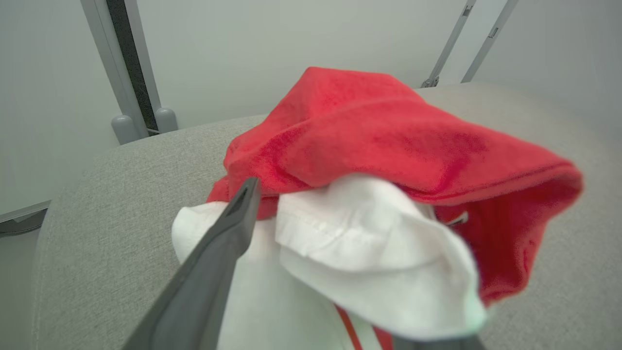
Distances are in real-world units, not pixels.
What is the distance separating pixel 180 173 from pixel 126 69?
1.115ft

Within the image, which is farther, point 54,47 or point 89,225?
point 54,47

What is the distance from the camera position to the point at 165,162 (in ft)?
0.792

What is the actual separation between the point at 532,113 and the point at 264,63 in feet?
1.971

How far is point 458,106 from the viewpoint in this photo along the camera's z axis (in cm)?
43.7

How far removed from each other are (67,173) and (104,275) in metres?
0.469

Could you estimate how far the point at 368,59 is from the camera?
725 mm

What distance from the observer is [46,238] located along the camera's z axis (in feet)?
0.612

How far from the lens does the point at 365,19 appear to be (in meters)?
0.619

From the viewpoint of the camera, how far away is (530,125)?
430mm

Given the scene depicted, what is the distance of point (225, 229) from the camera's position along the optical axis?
0.077m

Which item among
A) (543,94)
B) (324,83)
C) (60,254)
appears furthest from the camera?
(543,94)

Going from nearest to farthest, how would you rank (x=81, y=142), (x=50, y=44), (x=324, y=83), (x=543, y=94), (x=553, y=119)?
(x=324, y=83) → (x=50, y=44) → (x=81, y=142) → (x=553, y=119) → (x=543, y=94)

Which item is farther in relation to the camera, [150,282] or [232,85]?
[232,85]

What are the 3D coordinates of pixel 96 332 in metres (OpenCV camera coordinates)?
(-0.130, 0.098, 0.136)

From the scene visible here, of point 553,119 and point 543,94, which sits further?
point 543,94

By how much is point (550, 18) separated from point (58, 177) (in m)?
1.291

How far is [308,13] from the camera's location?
52.9 cm

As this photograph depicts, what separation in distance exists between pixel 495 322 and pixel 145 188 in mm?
303

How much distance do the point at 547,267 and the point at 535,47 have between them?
2.676 ft

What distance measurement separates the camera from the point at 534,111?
50.4 cm

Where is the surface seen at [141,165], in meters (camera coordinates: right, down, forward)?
(-0.170, -0.007, 0.237)

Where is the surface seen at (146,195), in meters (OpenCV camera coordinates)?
(-0.145, 0.020, 0.207)
